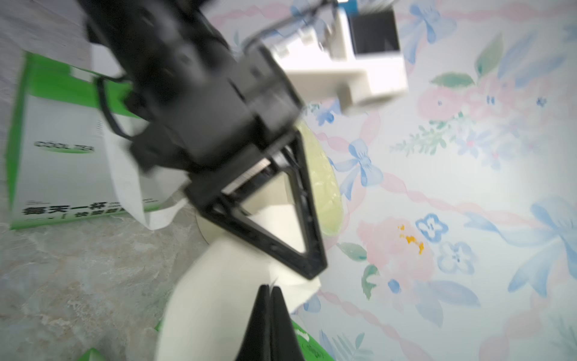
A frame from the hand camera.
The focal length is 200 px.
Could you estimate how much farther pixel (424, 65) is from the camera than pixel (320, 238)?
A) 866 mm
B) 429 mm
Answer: B)
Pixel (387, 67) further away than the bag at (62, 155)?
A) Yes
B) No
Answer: B)
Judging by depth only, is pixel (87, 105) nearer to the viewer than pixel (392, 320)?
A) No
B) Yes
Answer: B)
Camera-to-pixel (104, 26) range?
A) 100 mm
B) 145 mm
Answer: A)
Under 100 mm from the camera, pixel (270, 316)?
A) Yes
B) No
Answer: A)
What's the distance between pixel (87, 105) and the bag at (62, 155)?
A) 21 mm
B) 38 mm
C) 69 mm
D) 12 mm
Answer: C)
